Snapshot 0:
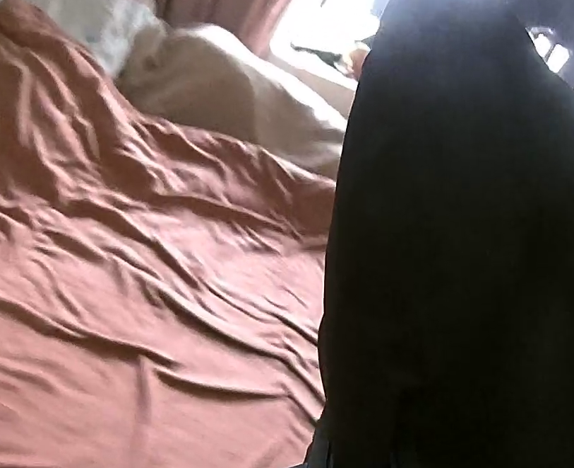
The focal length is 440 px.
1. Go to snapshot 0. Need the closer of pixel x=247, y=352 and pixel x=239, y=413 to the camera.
pixel x=239, y=413
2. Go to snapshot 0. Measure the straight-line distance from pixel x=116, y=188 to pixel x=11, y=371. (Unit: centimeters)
42.5
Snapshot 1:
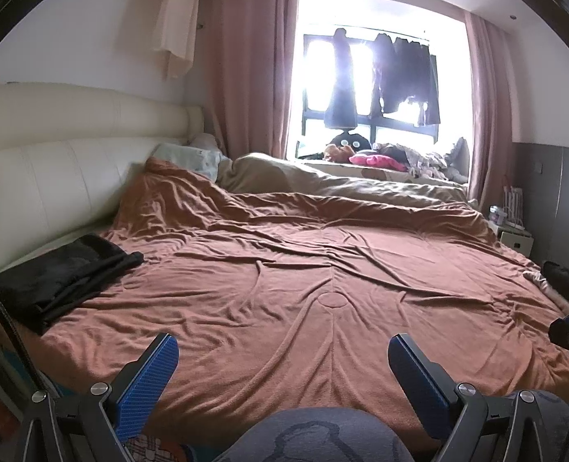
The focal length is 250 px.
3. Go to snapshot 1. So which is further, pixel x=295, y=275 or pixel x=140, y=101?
pixel x=140, y=101
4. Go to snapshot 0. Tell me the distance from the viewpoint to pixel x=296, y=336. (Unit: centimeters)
59.8
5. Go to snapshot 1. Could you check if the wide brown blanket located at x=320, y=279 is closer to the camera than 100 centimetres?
Yes.
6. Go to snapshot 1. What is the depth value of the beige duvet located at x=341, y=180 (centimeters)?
134.0
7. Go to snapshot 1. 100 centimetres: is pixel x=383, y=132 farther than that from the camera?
Yes.
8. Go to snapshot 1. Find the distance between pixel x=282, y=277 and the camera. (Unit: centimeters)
51.1
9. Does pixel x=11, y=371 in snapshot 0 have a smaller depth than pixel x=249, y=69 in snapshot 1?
Yes.
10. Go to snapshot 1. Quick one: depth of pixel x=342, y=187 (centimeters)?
127.5
